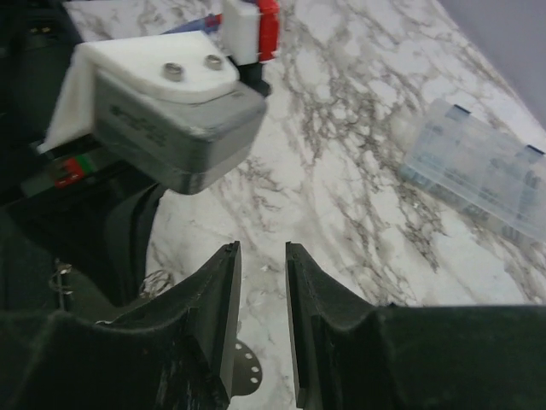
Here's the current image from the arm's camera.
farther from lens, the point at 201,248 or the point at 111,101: point at 201,248
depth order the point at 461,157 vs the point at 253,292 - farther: point at 461,157
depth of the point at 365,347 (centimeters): 3.3
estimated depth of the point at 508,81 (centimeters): 60.0
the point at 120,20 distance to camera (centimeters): 50.6
